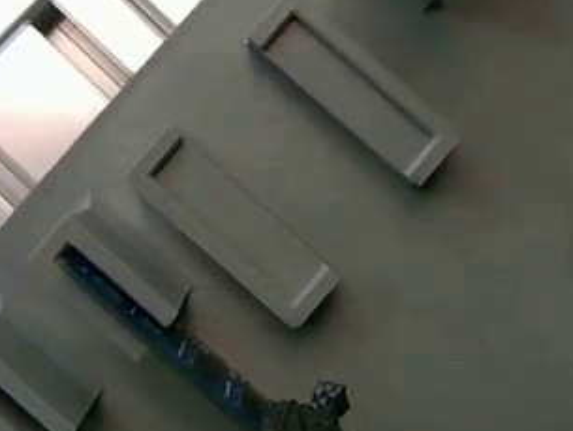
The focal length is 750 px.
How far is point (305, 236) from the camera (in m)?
0.20
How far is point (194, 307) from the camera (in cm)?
19.8
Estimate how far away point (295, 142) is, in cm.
20.0
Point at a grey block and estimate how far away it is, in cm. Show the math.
Position in the image: (331, 66)
Edges: (269, 13), (440, 163)
Size in pixels = sqrt((440 - 269)^2 + (163 - 13)^2) = 227 px
Real size: about 5.8 cm
Distance from the camera = focal length * real size / size in pixels = 750 * 5.8 / 227 = 19.2 cm
